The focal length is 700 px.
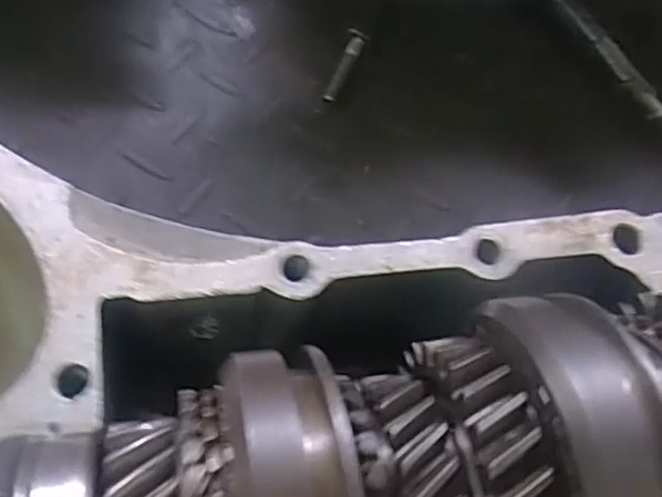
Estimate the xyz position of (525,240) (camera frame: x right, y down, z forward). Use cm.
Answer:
(5.4, -0.2, 19.6)

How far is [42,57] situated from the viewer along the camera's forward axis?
13.67 inches

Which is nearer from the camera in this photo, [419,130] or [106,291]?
[106,291]

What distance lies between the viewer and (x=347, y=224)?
31.2 cm

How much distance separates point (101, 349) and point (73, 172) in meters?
0.17

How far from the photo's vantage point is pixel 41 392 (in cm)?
15.7

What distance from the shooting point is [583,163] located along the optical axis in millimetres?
332

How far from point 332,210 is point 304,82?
71mm

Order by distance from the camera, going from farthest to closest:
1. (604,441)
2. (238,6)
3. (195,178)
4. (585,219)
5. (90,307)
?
(238,6), (195,178), (585,219), (90,307), (604,441)

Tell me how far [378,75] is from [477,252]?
17.4 centimetres

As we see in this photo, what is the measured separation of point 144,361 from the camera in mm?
193

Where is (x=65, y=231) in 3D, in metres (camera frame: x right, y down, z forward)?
(-0.066, -0.004, 0.175)

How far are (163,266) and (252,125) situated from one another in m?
0.17

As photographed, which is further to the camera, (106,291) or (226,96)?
(226,96)

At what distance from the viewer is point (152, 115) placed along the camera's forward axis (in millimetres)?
333

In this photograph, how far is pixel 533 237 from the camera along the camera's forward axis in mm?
197

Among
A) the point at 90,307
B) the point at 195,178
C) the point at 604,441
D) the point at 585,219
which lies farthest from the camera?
the point at 195,178

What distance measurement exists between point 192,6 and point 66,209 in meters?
0.22

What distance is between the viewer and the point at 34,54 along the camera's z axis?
347 millimetres

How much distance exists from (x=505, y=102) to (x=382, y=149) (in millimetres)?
66

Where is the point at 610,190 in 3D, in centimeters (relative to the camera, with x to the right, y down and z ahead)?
(12.8, -2.6, 32.1)

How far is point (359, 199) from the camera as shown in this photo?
1.047ft

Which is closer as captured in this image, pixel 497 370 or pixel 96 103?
pixel 497 370
